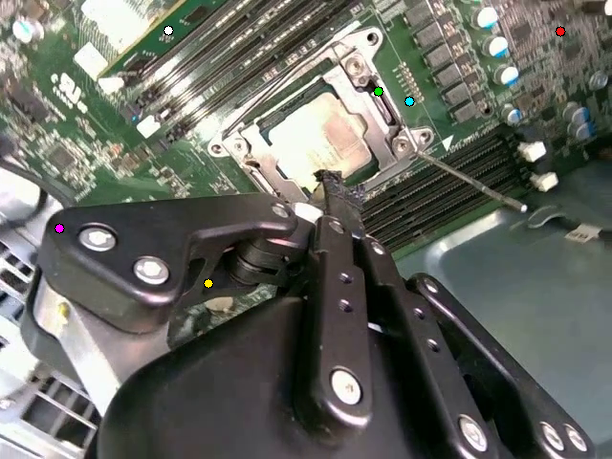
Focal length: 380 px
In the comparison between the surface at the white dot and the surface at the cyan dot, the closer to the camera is the surface at the white dot.
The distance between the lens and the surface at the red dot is 7 inches.
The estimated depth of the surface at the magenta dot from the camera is 3 inches.
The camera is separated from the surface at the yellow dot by 4 inches.
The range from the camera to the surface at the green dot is 7 inches.
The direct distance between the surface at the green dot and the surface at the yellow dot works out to 5 inches.
